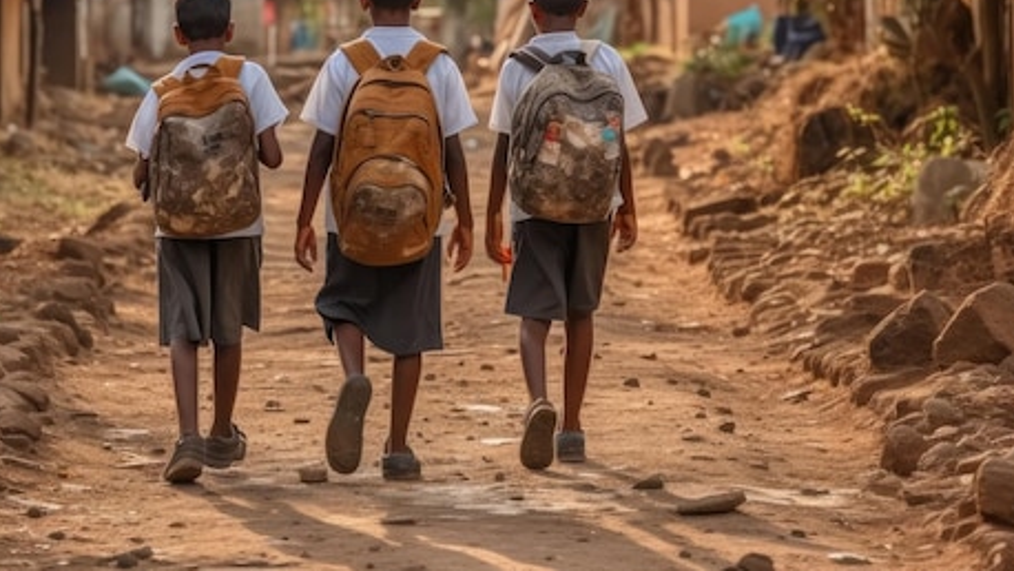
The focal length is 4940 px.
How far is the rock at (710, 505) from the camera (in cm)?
1378.2
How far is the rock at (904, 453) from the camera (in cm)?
1547.0
